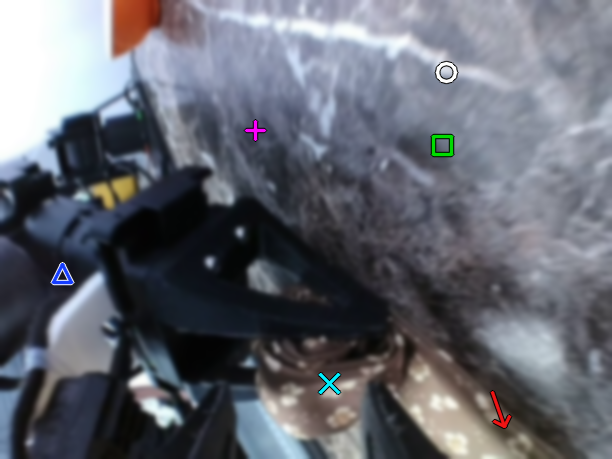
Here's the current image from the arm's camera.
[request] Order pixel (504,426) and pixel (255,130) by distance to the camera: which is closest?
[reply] Closer: pixel (504,426)
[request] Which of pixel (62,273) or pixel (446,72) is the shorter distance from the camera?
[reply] It looks like pixel (446,72) is nearer.
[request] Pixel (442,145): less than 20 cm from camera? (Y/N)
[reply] Y
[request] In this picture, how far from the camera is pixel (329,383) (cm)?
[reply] Its depth is about 10.2 cm.
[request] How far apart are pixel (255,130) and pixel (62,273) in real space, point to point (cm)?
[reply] roughly 12.6 cm
